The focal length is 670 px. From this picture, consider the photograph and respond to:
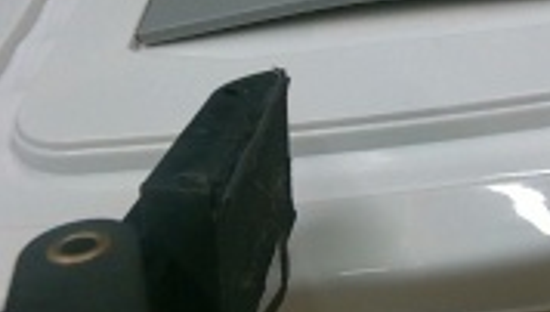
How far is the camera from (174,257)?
73 mm

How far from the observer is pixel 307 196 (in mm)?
110

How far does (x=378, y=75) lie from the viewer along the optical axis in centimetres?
14.1

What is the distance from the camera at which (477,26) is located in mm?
148

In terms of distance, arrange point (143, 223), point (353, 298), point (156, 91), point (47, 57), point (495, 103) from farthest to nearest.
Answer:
point (47, 57) > point (156, 91) > point (495, 103) > point (353, 298) > point (143, 223)

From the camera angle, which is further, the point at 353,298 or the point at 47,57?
the point at 47,57

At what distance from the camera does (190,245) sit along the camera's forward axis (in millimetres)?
72

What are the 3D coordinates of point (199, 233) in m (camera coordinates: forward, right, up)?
(0.071, -0.007, -0.008)

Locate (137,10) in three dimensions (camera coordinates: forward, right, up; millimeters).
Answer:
(181, -35, 38)

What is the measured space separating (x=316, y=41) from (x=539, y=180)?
0.210 ft

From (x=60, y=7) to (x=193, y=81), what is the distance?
6.9 cm

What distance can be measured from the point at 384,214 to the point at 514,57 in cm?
5.3

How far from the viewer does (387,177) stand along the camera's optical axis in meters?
0.126

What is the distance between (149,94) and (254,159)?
74 millimetres

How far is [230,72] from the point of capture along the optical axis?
146mm

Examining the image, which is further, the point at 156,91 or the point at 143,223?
the point at 156,91

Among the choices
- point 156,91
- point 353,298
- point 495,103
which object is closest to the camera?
point 353,298

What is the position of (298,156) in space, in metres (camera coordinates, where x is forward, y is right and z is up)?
(0.132, 0.005, 0.000)

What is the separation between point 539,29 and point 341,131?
0.051 metres

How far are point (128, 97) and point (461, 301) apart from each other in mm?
83

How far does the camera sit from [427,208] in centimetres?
11.2

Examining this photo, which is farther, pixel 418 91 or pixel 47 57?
pixel 47 57

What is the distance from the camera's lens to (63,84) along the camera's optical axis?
16.1cm
